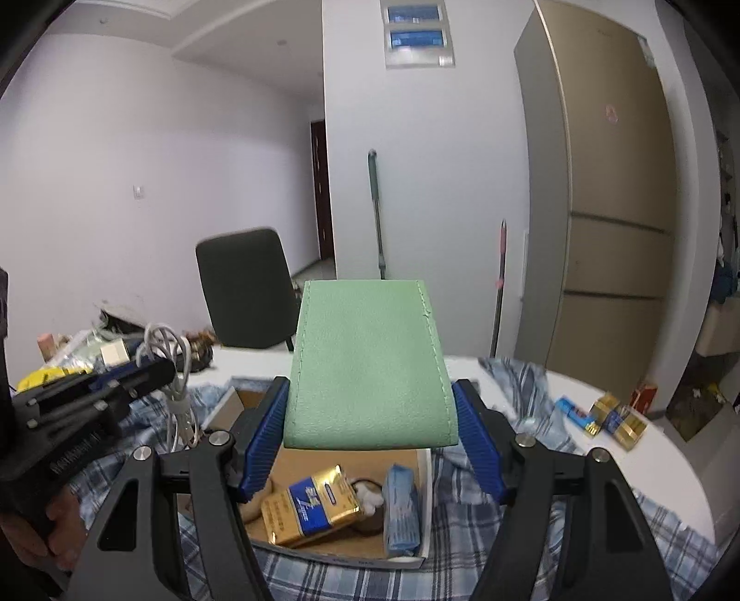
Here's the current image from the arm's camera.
| farther one between pixel <578, 405> and pixel <206, 157> | pixel <206, 157> |
| more distant of pixel <293, 229> / pixel <521, 315> | pixel <293, 229> |
| true distance pixel <397, 282> to pixel <206, 157> | 247 centimeters |
| shallower of pixel <160, 179> and pixel <555, 322> | pixel <555, 322> |
